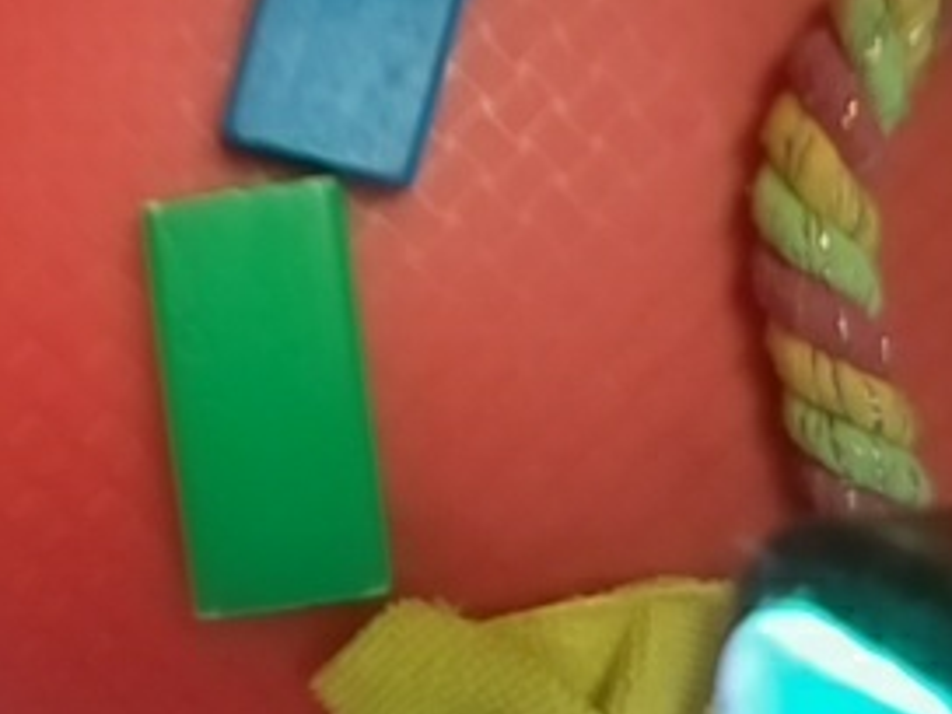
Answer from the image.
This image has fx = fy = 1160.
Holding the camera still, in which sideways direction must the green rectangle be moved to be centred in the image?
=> right
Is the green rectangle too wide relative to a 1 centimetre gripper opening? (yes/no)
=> yes
